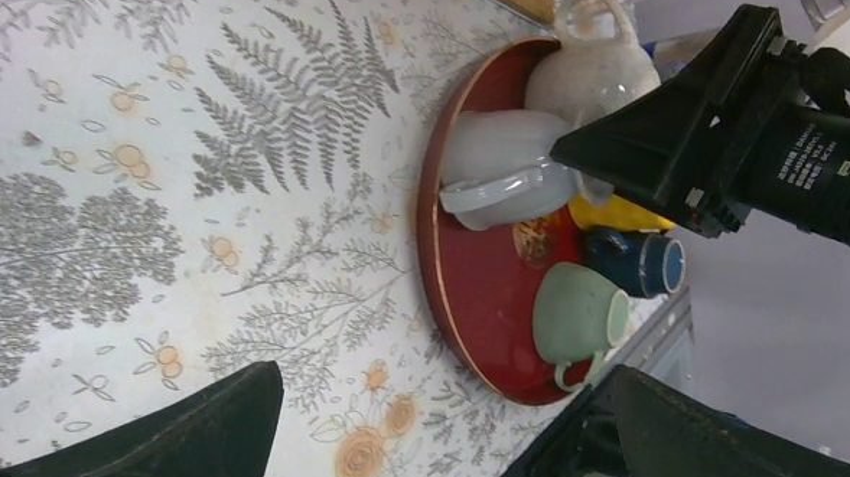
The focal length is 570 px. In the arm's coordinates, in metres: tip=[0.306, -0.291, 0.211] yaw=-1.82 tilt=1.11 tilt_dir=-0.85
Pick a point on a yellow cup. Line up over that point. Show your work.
Yellow cup: at (621, 215)
Where the gripper would land: (156, 331)
Error right in the image: about 0.368 m
Error up in the image: about 0.084 m
Image right, in the arm's axes = (cos(yaw), sin(yaw)) = (cos(-1.82), sin(-1.82)) = (-0.247, -0.969)
Image up, in the arm's axes = (-sin(yaw), cos(yaw)) = (0.969, -0.247)
Move = error right * image right + error up * image up = 0.368 * (-0.247, -0.969) + 0.084 * (0.969, -0.247) = (-0.009, -0.377) m
Goal = tip + move = (0.306, -0.291) + (-0.009, -0.377) = (0.297, -0.668) m
Length of the move = sqrt((-0.009)^2 + (-0.377)^2) = 0.377 m
Lined up to begin with (within 0.02 m)? 0.377 >= 0.02, so no
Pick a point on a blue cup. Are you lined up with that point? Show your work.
Blue cup: at (645, 262)
Where the gripper would land: (156, 331)
Error right in the image: about 0.387 m
Error up in the image: about 0.043 m
Image right, in the arm's axes = (cos(yaw), sin(yaw)) = (cos(-1.82), sin(-1.82)) = (-0.247, -0.969)
Image up, in the arm's axes = (-sin(yaw), cos(yaw)) = (0.969, -0.247)
Move = error right * image right + error up * image up = 0.387 * (-0.247, -0.969) + 0.043 * (0.969, -0.247) = (-0.054, -0.386) m
Goal = tip + move = (0.306, -0.291) + (-0.054, -0.386) = (0.252, -0.677) m
Length of the move = sqrt((-0.054)^2 + (-0.386)^2) = 0.390 m
Lined up (within 0.02 m)? 0.390 >= 0.02, so no
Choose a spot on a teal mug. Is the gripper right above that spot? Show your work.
Teal mug: at (582, 309)
Where the gripper would land: (156, 331)
Error right in the image: about 0.321 m
Error up in the image: about 0.002 m
Image right, in the arm's axes = (cos(yaw), sin(yaw)) = (cos(-1.82), sin(-1.82)) = (-0.247, -0.969)
Image up, in the arm's axes = (-sin(yaw), cos(yaw)) = (0.969, -0.247)
Move = error right * image right + error up * image up = 0.321 * (-0.247, -0.969) + 0.002 * (0.969, -0.247) = (-0.077, -0.312) m
Goal = tip + move = (0.306, -0.291) + (-0.077, -0.312) = (0.229, -0.603) m
Length of the move = sqrt((-0.077)^2 + (-0.312)^2) = 0.321 m
Lined up (within 0.02 m)? 0.321 >= 0.02, so no
